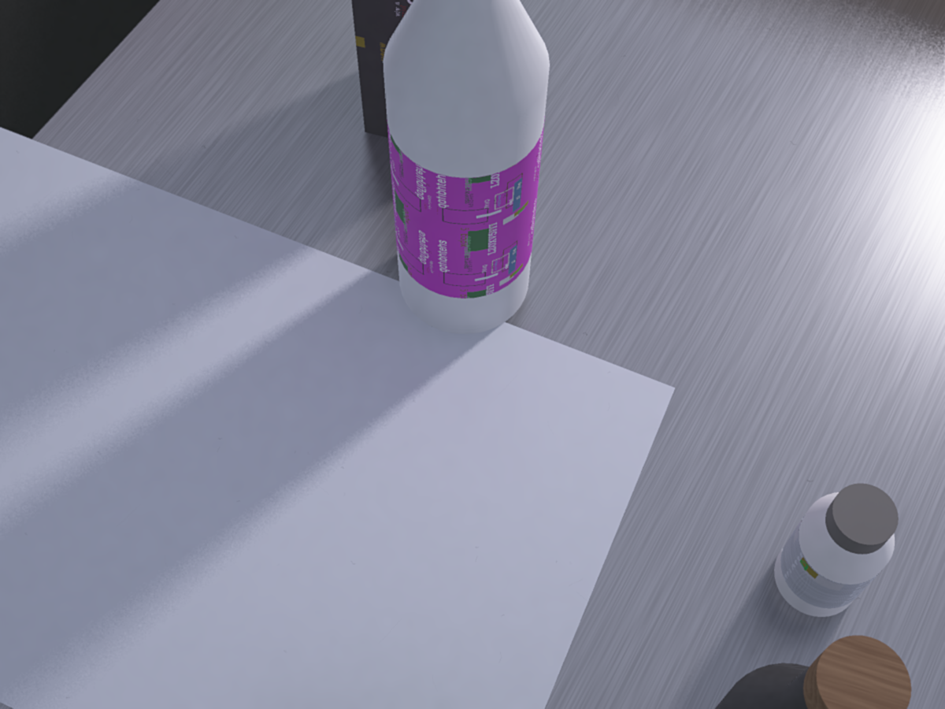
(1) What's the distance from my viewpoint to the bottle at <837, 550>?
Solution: The depth is 58.6 cm.
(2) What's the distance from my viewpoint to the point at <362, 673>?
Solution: The depth is 62.9 cm.
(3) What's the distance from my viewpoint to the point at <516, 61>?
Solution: The depth is 54.7 cm.
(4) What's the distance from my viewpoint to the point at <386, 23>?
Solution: The depth is 69.6 cm.
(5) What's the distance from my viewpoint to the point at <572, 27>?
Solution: The depth is 83.3 cm.
